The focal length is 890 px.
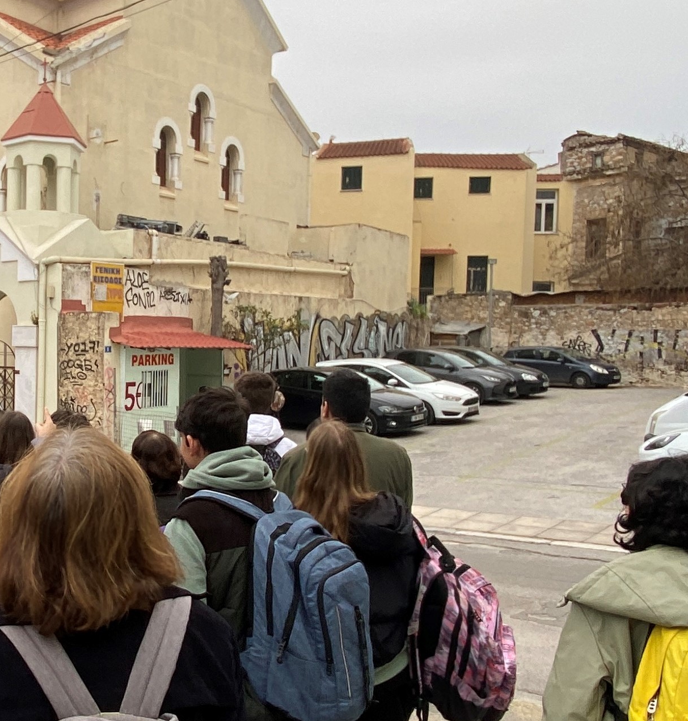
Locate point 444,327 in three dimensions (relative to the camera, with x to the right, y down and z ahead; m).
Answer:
(3.50, -1.16, 34.11)

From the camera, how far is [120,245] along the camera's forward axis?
19.7 m

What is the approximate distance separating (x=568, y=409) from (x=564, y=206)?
20.9 meters

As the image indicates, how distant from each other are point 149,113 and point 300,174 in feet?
23.6

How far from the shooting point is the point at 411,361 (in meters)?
27.3

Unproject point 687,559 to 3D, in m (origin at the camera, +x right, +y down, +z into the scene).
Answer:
(0.85, 0.51, 2.44)

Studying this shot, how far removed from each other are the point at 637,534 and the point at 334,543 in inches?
33.0

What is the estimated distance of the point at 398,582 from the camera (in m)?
3.20

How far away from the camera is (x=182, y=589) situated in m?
1.84

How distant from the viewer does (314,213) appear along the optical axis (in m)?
42.8

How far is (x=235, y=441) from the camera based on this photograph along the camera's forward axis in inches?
127

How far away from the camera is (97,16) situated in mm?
23558

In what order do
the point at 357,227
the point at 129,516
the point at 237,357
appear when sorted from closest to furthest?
the point at 129,516, the point at 237,357, the point at 357,227

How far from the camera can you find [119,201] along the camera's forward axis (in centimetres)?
2256

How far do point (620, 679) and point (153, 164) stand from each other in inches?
903

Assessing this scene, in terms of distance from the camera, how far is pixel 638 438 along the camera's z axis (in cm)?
1971

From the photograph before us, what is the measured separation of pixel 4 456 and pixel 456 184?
133 ft

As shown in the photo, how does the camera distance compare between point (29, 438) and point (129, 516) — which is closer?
point (129, 516)

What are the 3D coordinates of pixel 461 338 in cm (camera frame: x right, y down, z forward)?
(405, -73, 3362)

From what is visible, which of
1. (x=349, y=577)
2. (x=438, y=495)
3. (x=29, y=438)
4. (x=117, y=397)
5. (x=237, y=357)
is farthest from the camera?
(x=237, y=357)

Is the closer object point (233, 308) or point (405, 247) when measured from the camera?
point (233, 308)

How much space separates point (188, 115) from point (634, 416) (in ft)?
46.4
